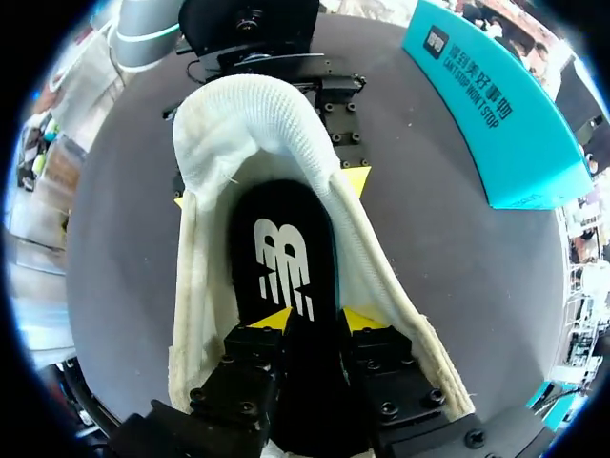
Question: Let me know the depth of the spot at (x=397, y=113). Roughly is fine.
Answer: around 187 millimetres

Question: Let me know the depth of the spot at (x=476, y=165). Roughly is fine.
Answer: around 181 millimetres

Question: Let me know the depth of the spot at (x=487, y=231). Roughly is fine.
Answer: around 163 millimetres

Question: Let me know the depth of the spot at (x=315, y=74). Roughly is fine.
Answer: around 88 millimetres

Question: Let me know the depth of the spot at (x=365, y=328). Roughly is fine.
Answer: around 82 millimetres

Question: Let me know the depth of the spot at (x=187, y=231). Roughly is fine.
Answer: around 61 millimetres

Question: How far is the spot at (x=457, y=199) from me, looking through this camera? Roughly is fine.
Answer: around 167 millimetres

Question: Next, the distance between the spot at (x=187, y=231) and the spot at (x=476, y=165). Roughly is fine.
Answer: around 283 millimetres

